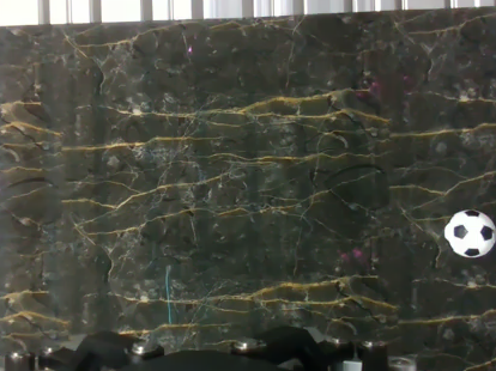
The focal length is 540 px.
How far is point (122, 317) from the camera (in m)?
0.424
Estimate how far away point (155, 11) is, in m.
0.427
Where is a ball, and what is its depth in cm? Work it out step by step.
Location: (470, 229)
Endpoints: (470, 210), (470, 256)
Size in pixels = 256 - 210 = 46 px
Real size: about 3.4 cm
Depth = focal length * real size / size in pixels = 540 * 3.4 / 46 = 39.9 cm
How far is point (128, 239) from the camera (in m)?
0.424
